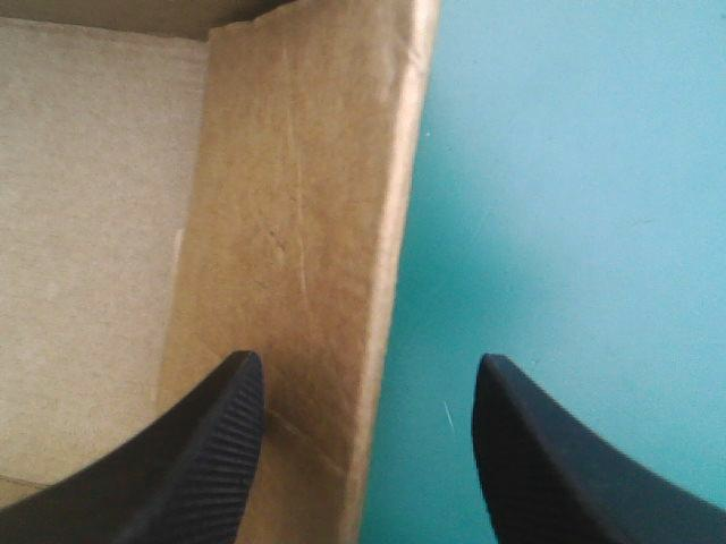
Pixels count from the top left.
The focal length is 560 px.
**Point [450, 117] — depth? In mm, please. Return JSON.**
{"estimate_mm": 190}

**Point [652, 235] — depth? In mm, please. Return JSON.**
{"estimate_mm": 188}

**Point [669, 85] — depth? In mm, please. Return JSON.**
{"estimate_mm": 180}

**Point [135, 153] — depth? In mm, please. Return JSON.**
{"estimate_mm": 204}

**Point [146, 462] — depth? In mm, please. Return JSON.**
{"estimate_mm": 77}

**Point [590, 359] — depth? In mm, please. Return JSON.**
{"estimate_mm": 196}

